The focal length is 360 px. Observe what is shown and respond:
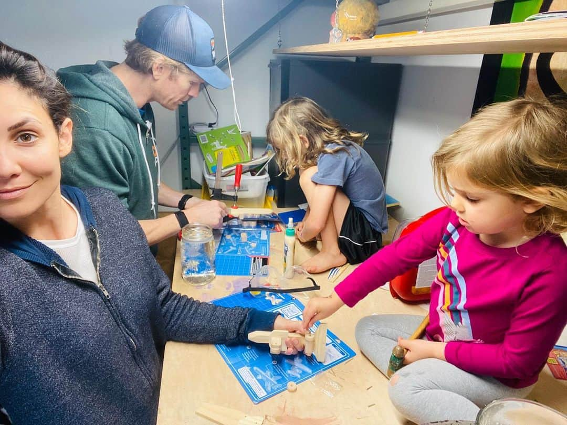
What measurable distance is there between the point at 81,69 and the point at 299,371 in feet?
3.60

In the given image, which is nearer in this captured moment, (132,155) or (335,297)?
(335,297)

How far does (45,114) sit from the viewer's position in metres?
0.63

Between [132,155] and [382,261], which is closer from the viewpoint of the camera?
[382,261]

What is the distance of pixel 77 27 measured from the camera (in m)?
1.58

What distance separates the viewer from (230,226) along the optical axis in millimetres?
1398

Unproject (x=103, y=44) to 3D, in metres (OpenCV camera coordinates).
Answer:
(-0.81, -0.75, 1.63)

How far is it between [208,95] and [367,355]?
57.8 inches

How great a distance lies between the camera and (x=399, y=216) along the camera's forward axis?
1625 millimetres

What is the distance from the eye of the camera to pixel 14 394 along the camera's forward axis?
58 cm

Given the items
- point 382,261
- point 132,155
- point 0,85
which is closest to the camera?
point 0,85

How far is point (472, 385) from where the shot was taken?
675 millimetres

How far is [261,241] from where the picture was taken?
131 cm

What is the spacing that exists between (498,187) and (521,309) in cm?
22

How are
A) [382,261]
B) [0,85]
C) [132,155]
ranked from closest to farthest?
[0,85] < [382,261] < [132,155]

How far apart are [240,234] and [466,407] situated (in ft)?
2.96

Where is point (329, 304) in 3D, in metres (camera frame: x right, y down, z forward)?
(0.11, 0.21, 0.83)

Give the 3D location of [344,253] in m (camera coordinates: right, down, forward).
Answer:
(0.21, 0.14, 1.23)

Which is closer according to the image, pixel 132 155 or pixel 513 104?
pixel 513 104

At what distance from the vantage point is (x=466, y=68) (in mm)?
1171

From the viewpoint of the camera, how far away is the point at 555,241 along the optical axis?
0.62 m

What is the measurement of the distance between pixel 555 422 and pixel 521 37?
1.63ft

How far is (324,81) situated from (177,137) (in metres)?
0.83
